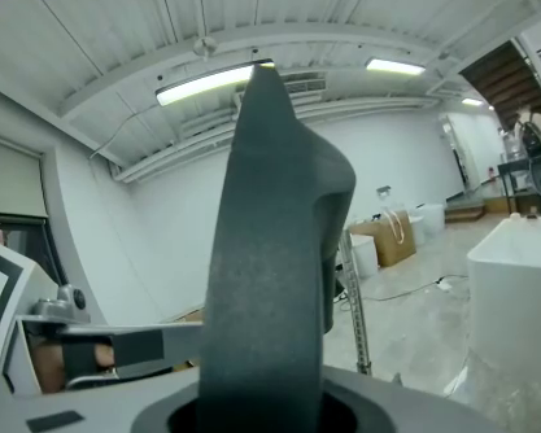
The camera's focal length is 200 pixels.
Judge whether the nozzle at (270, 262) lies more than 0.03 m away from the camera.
Yes
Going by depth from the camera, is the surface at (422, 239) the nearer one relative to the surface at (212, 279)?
No
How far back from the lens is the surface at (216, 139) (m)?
About 2.67 m
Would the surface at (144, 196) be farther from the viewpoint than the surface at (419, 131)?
No
